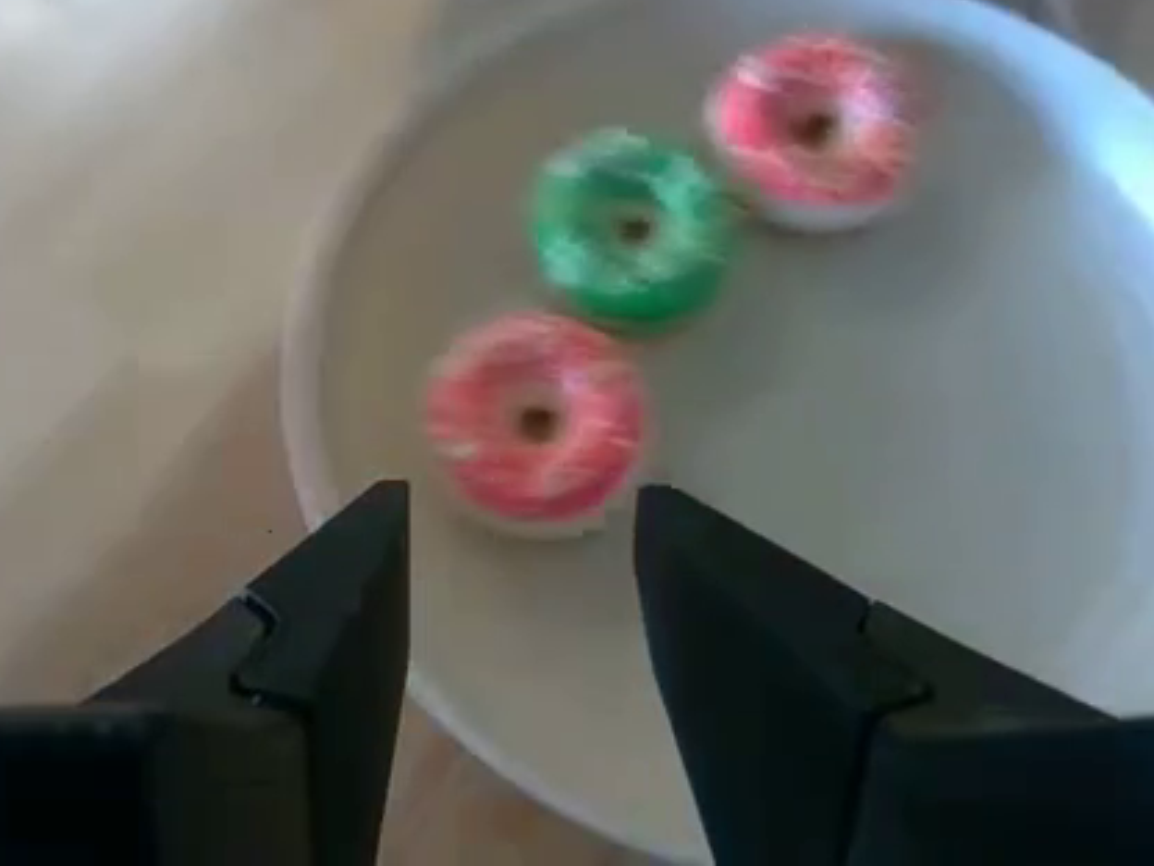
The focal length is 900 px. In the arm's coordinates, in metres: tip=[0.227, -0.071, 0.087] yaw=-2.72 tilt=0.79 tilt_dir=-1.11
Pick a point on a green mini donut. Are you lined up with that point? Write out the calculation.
Green mini donut: pixel (628, 226)
Going straight down, the gripper lands at: (523, 638)
Offset right in the picture ~ 0.027 m
Offset up in the picture ~ 0.093 m
Picture right, in the arm's axes = (cos(yaw), sin(yaw)) = (cos(-2.72), sin(-2.72)) = (-0.912, -0.409)
Picture up, in the arm's axes = (-sin(yaw), cos(yaw)) = (0.409, -0.912)
Move = offset right * picture right + offset up * picture up = 0.027 * (-0.912, -0.409) + 0.093 * (0.409, -0.912) = (0.013, -0.096) m
Target = tip + move = (0.227, -0.071) + (0.013, -0.096) = (0.240, -0.167) m
Distance to move = sqrt(0.013**2 + (-0.096)**2) = 0.097 m
Lined up (within 0.02 m)? 0.097 >= 0.02, so no
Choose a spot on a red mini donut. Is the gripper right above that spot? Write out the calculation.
Red mini donut: pixel (536, 417)
Going straight down, the gripper lands at: (523, 638)
Offset right in the picture ~ 0.004 m
Offset up in the picture ~ 0.046 m
Picture right, in the arm's axes = (cos(yaw), sin(yaw)) = (cos(-2.72), sin(-2.72)) = (-0.912, -0.409)
Picture up, in the arm's axes = (-sin(yaw), cos(yaw)) = (0.409, -0.912)
Move = offset right * picture right + offset up * picture up = 0.004 * (-0.912, -0.409) + 0.046 * (0.409, -0.912) = (0.015, -0.044) m
Target = tip + move = (0.227, -0.071) + (0.015, -0.044) = (0.242, -0.115) m
Distance to move = sqrt(0.015**2 + (-0.044)**2) = 0.046 m
Lined up (within 0.02 m)? 0.046 >= 0.02, so no
